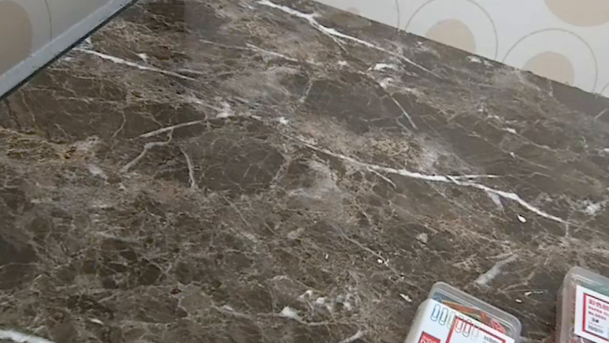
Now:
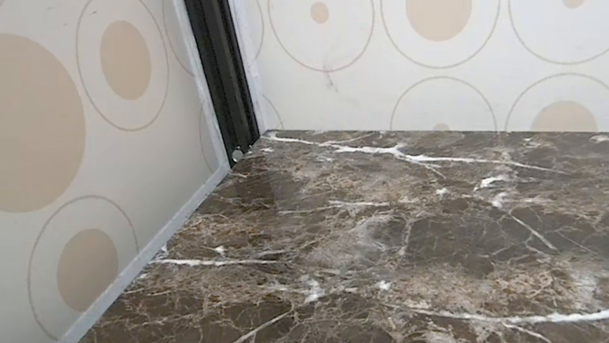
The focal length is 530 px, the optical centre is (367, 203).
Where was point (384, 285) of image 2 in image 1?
[283, 120]
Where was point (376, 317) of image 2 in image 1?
[273, 141]
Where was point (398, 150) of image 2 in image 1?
[313, 18]
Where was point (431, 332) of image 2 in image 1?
[313, 161]
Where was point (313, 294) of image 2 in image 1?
[224, 112]
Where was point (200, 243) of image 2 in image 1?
[123, 45]
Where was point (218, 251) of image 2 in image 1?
[141, 57]
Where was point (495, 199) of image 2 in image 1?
[382, 81]
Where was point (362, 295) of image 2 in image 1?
[265, 123]
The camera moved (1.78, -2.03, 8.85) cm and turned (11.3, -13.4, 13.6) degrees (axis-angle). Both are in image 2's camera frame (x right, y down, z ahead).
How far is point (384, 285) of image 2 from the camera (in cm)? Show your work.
Match in image 1: (283, 120)
Lens distortion: small, but non-square pixels can throw off triangulation
Depth by eye: about 32.2 cm
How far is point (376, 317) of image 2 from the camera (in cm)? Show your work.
Match in image 1: (273, 141)
Lens distortion: small, but non-square pixels can throw off triangulation
Depth by eye: about 29.9 cm
